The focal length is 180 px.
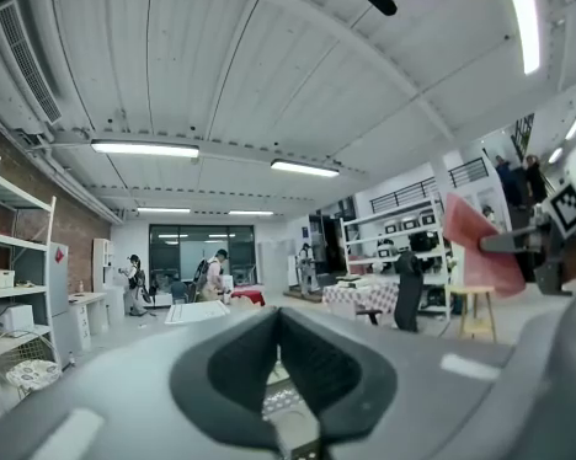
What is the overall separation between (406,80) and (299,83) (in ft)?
3.47

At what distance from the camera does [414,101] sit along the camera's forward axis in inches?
61.79

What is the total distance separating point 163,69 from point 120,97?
61.4 centimetres

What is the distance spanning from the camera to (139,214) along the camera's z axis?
4.31 metres

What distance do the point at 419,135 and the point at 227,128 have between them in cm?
301.6

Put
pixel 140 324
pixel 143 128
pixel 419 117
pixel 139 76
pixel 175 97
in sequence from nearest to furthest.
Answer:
pixel 139 76 → pixel 175 97 → pixel 143 128 → pixel 419 117 → pixel 140 324

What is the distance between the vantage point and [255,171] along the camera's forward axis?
3313 mm

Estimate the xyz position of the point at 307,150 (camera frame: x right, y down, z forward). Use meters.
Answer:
(0.319, -1.273, 2.815)

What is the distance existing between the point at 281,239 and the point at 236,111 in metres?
4.67

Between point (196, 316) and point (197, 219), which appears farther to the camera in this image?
point (197, 219)

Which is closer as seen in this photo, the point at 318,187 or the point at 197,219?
the point at 318,187

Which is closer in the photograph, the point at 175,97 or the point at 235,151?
the point at 175,97

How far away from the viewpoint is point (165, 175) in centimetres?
290.0

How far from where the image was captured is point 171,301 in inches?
185.22

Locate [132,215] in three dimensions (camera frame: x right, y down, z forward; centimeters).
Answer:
(-444.2, -34.0, 428.0)

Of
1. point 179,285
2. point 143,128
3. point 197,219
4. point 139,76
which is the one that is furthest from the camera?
point 197,219

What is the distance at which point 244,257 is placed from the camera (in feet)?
18.97

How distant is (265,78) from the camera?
1423 mm

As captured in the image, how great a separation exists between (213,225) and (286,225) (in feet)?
7.82

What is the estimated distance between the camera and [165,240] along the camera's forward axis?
4730mm

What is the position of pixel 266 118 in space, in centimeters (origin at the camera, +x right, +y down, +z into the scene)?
(-24.6, -134.5, 199.5)

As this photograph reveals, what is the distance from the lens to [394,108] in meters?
1.95

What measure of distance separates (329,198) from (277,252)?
7.698ft
